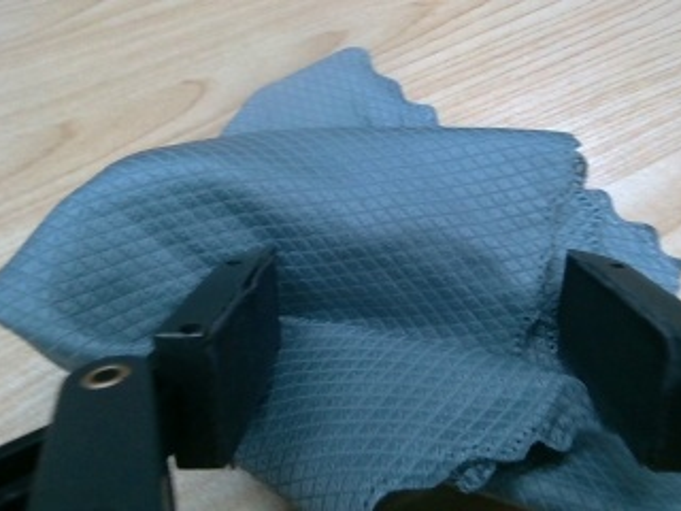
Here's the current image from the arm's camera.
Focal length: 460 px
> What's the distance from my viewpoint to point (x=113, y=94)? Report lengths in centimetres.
15.5
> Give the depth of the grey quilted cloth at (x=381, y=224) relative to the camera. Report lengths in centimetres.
8.9
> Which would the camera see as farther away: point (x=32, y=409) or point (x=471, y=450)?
point (x=32, y=409)
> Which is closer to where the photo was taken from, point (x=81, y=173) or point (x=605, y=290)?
point (x=605, y=290)
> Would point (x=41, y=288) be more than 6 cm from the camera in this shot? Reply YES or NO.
YES
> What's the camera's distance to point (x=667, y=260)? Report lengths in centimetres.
10.5
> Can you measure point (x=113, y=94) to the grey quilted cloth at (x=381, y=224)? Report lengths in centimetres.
11.4
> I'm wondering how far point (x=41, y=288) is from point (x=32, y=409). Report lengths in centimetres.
4.0
